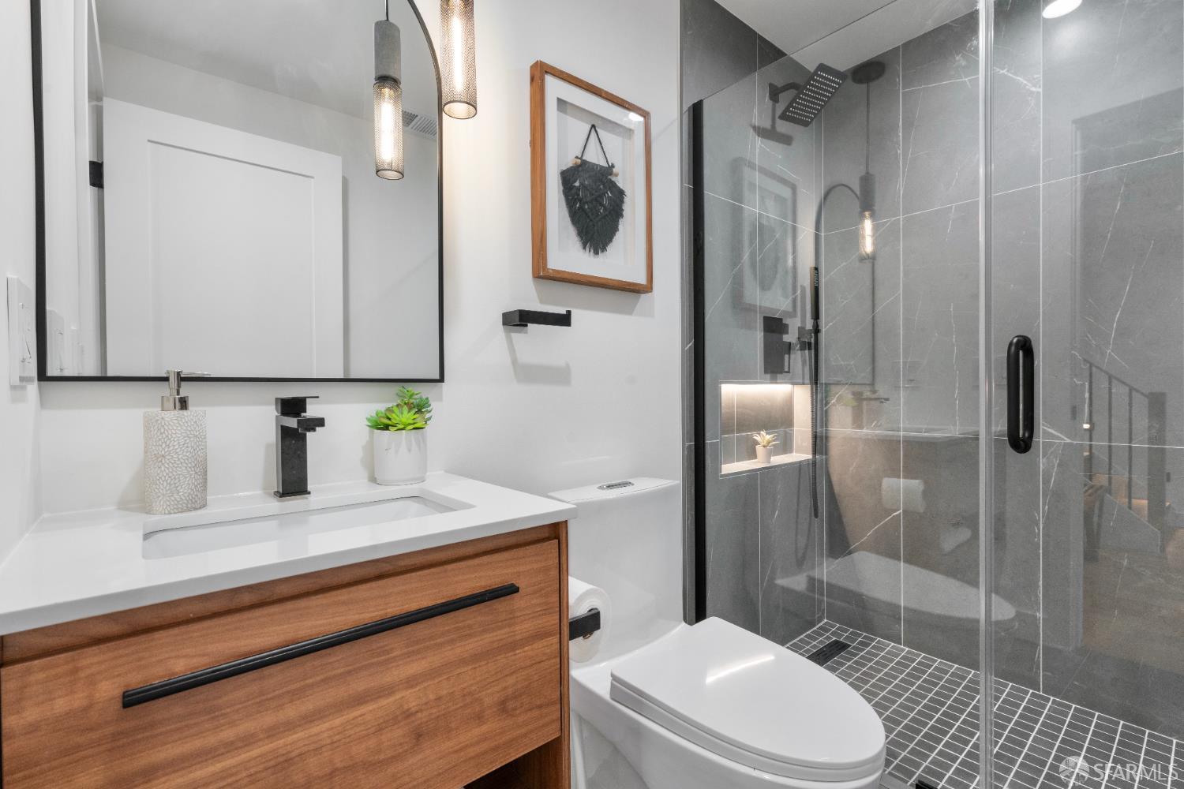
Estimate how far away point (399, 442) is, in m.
0.968
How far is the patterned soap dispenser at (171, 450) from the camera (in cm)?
79.3
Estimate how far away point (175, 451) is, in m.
0.756
